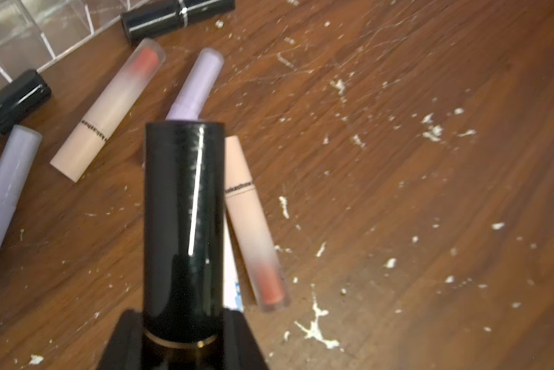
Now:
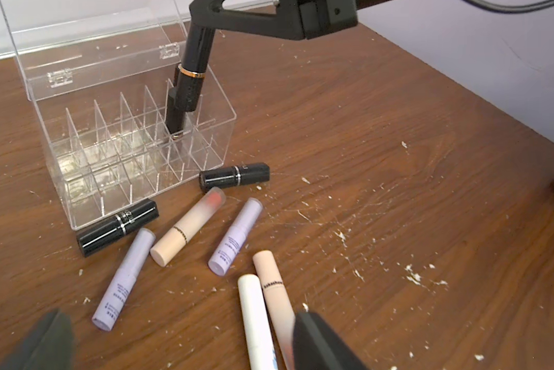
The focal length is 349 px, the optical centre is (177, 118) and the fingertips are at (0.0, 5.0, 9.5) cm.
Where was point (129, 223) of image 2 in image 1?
[2, 120]
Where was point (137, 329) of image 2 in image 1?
[47, 276]
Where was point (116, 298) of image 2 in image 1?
out of view
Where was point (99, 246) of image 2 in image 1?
out of view
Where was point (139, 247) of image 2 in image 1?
[12, 160]
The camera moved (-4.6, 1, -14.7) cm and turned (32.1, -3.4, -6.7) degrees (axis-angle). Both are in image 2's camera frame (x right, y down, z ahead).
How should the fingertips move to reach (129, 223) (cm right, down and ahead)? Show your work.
Same point in image 1: (2, 120)
Lens distortion: small
Without the rotation = (2, 120) rotated by (-32.1, 3.4, 6.7) degrees = (-9, 311)
Disparity in x = -9 - 129 = -138 px
Pixels from centre = -9 - 177 = -186 px
Depth = (focal length * move right - pixels from centre * move ahead) / disparity = (349 * (-4.6) - (-186) * (-14.7)) / (-138) = (-1605.4 - 2734.2) / (-138) = -4339.6 / (-138) = 31.4 cm
Right of the camera ≈ -4.3 cm
Down from the camera ≈ 8.8 cm
Offset = (right, down, depth) - fingertips = (-4.3, 8.8, 31.4) - (0.0, 5.0, 9.5) = (-4.3, 3.8, 21.9) cm
Between the fingers? no
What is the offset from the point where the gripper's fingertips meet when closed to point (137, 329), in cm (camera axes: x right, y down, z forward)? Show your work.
Same point in image 1: (47, 276)
Lens distortion: small
Without the rotation = (47, 276) rotated by (-32.1, 3.4, 6.7) degrees = (-42, 597)
Disparity in y = 597 - 329 = 268 px
Pixels from centre = 597 - 118 = 479 px
Depth = (focal length * move down - pixels from centre * move ahead) / disparity = (349 * 1 - 479 * (-14.7)) / 268 = (349 - (-7041.3)) / 268 = 7390.3 / 268 = 27.6 cm
Right of the camera ≈ -3.2 cm
Down from the camera ≈ 15.5 cm
Offset = (right, down, depth) - fingertips = (-3.2, 15.5, 27.6) - (0.0, 5.0, 9.5) = (-3.2, 10.5, 18.1) cm
Between the fingers? no
